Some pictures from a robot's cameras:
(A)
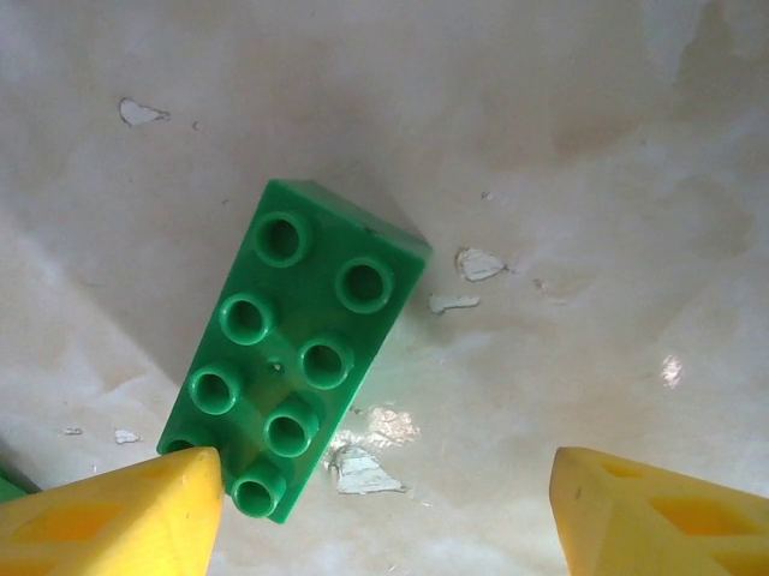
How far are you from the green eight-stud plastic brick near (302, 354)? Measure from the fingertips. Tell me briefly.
Something like 0.030m.
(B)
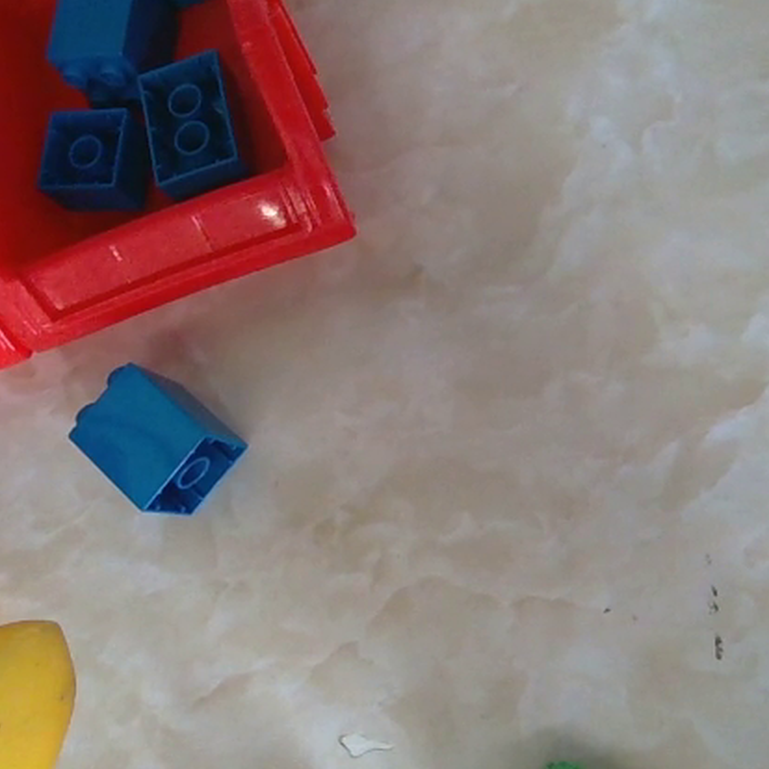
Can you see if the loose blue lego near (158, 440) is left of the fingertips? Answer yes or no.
yes
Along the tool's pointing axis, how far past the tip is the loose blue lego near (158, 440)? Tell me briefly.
0.130m forward.
